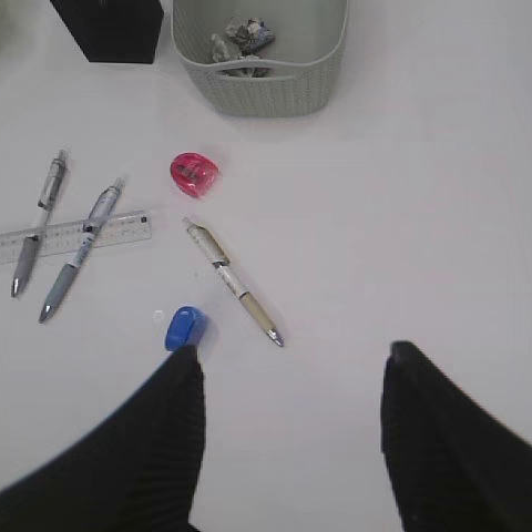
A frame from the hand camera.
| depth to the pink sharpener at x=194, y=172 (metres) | 0.507 |
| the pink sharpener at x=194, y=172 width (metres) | 0.041 |
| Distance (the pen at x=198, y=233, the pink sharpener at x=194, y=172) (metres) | 0.060 |
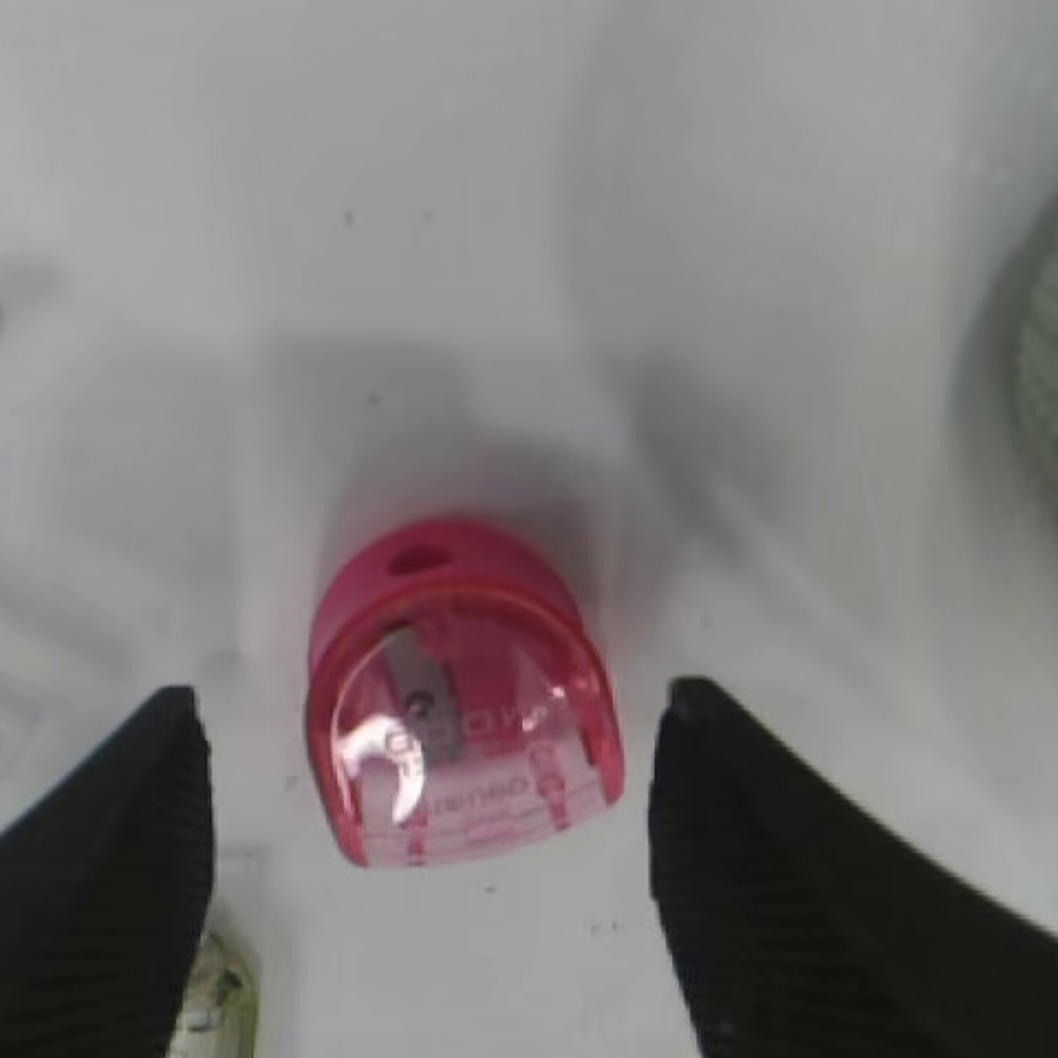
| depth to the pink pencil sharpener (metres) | 0.124 |
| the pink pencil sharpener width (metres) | 0.034 |
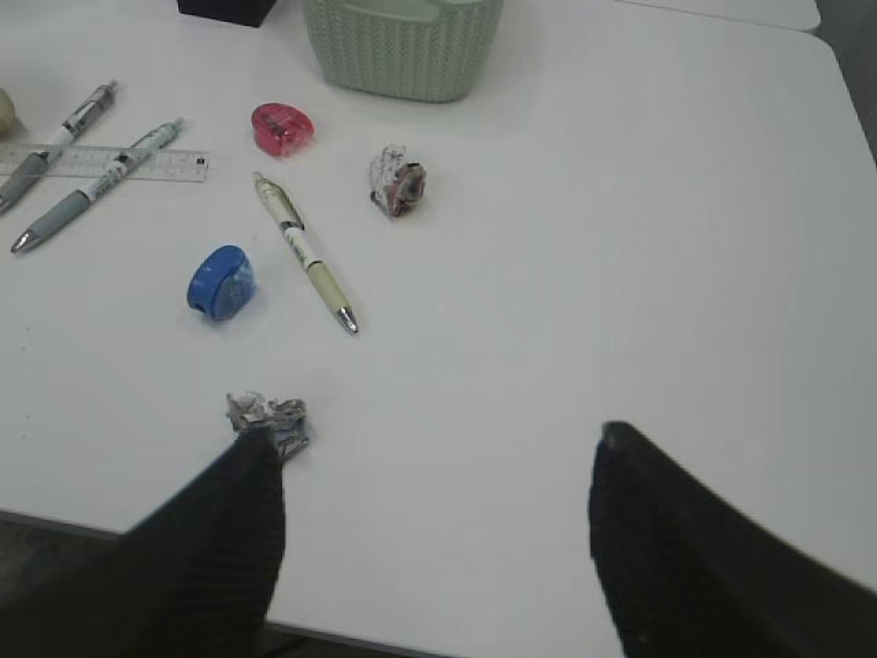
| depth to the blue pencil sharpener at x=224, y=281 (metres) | 0.371 |
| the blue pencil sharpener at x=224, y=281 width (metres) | 0.038 |
